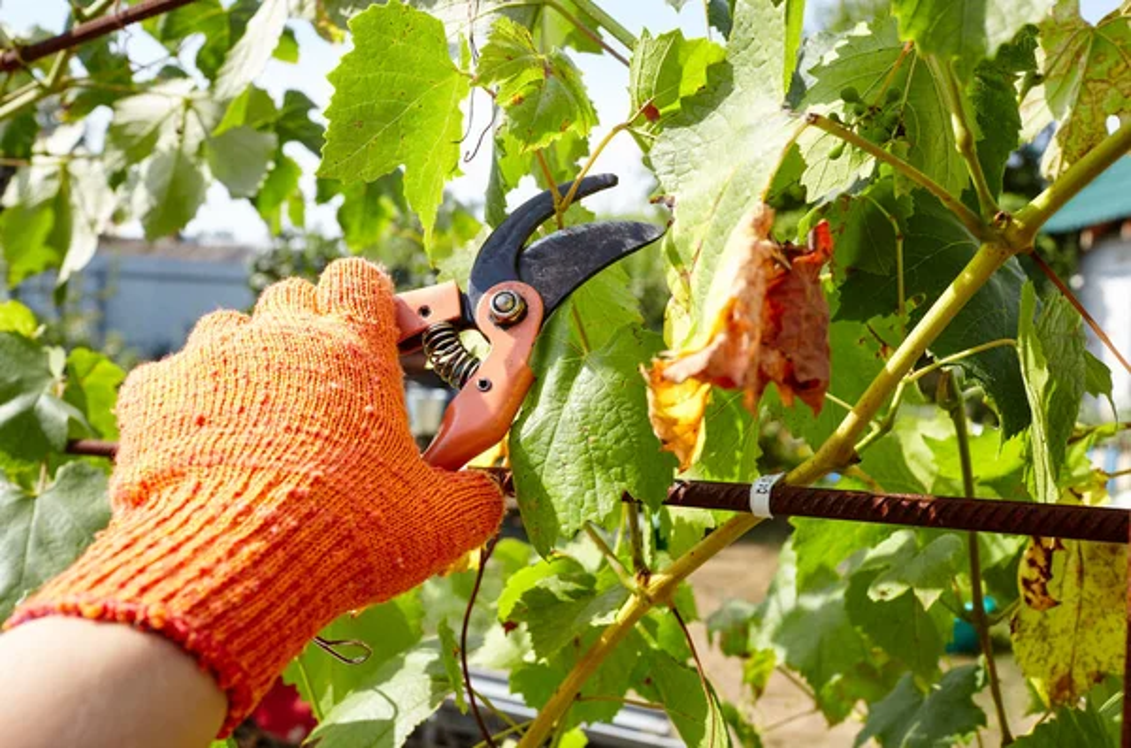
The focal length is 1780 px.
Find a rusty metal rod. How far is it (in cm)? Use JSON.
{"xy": [868, 507], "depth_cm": 61.1}
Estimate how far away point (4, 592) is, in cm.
93.3
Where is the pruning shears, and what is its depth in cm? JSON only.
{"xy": [506, 313], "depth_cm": 68.3}
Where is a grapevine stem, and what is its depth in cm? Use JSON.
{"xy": [975, 554], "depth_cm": 81.4}
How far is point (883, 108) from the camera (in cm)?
67.8
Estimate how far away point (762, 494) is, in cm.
63.1
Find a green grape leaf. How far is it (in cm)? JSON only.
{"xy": [973, 319], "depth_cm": 69.5}
